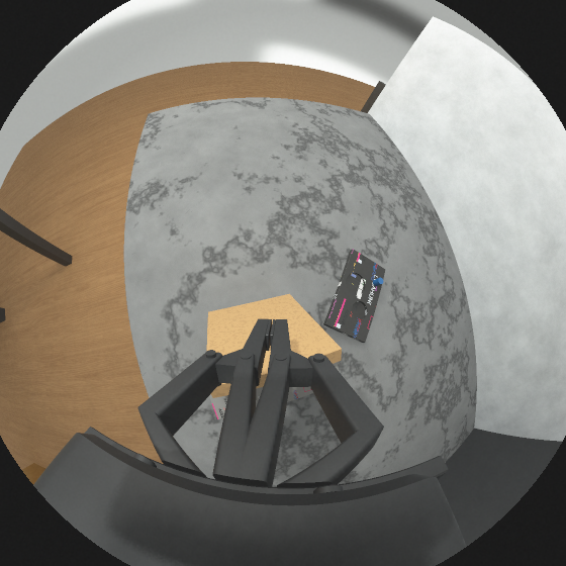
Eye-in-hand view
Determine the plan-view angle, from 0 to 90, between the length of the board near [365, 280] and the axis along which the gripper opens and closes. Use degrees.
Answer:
66
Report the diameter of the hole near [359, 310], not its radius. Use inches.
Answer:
1
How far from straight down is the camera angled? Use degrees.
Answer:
18
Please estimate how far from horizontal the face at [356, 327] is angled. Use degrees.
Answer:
0
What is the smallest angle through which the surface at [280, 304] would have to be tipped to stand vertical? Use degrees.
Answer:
32
